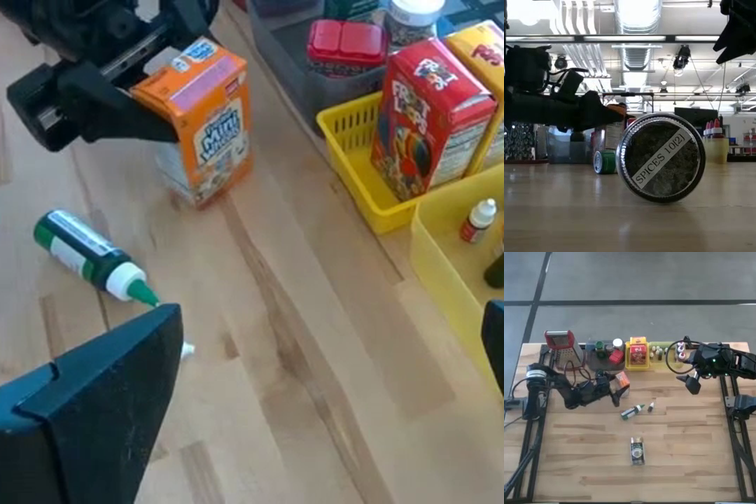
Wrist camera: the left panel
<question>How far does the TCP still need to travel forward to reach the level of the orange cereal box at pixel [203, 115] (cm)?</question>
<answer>22.6 centimeters.</answer>
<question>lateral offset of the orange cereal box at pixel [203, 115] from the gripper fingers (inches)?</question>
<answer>Left by 3.0 inches.</answer>
